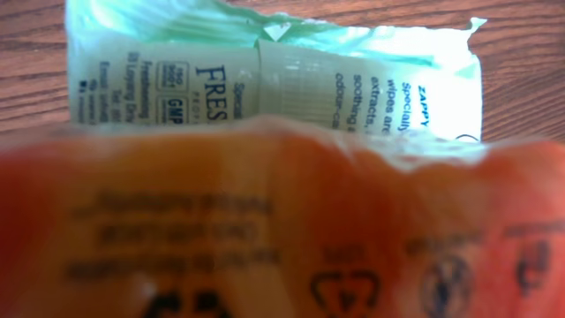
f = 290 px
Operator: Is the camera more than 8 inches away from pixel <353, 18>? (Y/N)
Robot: N
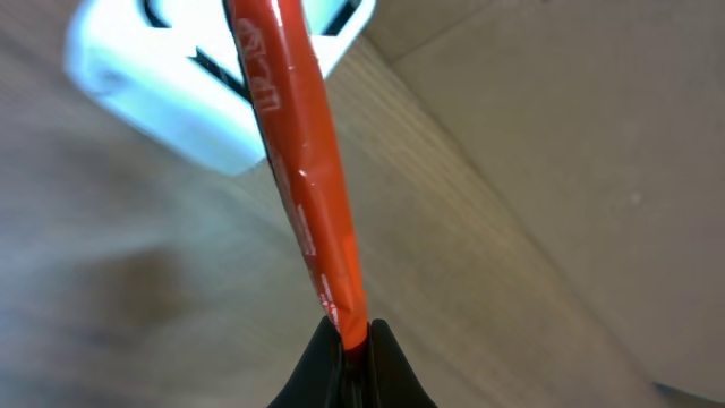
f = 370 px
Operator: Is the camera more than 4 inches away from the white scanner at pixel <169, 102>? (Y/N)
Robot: Y
